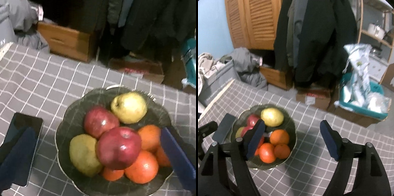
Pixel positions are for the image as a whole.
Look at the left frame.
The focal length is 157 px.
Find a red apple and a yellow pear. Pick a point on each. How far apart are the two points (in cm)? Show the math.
Red apple: pixel (119, 148), depth ≈ 21.3 cm
Yellow pear: pixel (129, 107), depth ≈ 29.1 cm
Gap across the image ≈ 5.6 cm
Depth gap = 29.1 - 21.3 = 7.8 cm
Distance = sqrt(gap across the image^2 + depth gap^2) = sqrt(5.6^2 + 7.8^2) = 9.6 cm
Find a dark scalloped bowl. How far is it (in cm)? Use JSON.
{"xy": [158, 116], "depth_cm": 32.8}
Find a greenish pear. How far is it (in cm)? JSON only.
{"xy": [85, 154], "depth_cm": 24.2}
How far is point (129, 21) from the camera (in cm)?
51.8
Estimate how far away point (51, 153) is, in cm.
28.6
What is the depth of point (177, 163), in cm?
7.6
